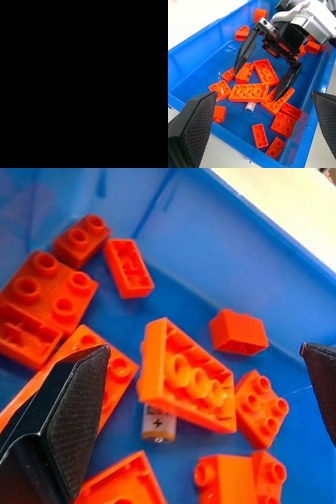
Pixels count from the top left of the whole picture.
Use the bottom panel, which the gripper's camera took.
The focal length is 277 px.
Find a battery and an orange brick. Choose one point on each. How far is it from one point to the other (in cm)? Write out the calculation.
Battery: pixel (157, 426), depth ≈ 12.2 cm
Orange brick: pixel (184, 379), depth ≈ 11.9 cm
Gap across the image ≈ 2.5 cm
Depth gap = 12.2 - 11.9 = 0.3 cm
Total distance = sqrt(gap across the image^2 + depth gap^2) = sqrt(2.5^2 + 0.3^2) = 2.5 cm
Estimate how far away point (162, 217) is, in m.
0.16
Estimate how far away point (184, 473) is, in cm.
13.1
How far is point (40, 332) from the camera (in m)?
0.12
